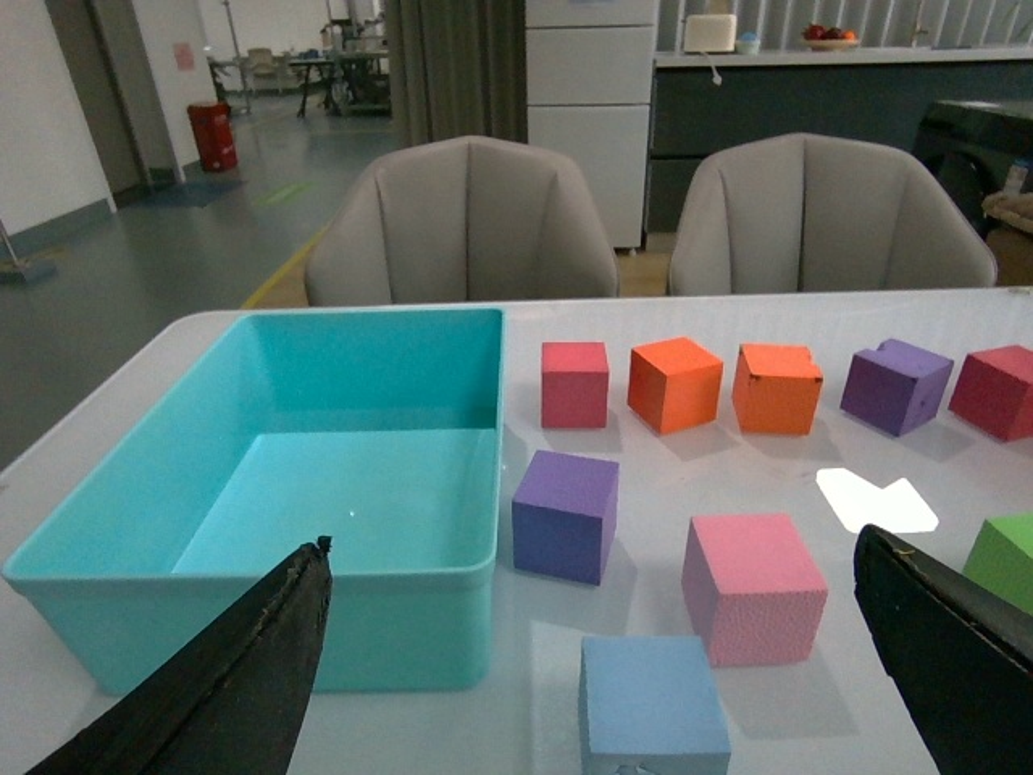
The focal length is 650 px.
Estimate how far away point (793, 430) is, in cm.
56.8
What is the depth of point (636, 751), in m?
0.268
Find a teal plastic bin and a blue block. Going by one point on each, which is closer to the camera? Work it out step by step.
Teal plastic bin: at (349, 427), depth: about 60.1 cm
Blue block: at (651, 714), depth: about 28.2 cm
Depths: 28.2 < 60.1
Answer: blue block
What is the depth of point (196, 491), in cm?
48.2
